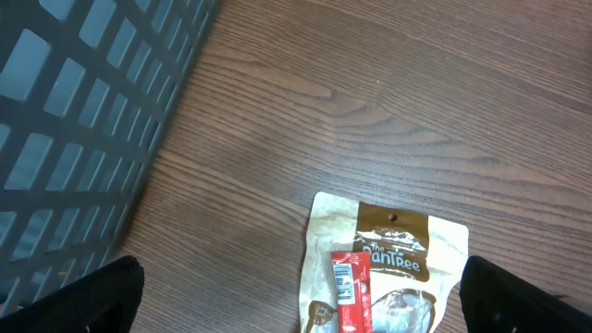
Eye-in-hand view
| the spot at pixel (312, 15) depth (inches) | 13 |
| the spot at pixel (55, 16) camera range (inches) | 5 |
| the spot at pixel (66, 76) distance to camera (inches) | 5 |
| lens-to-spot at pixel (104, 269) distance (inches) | 3 |
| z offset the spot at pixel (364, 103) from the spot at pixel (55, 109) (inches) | 7 |
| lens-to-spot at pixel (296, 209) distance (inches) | 12 |
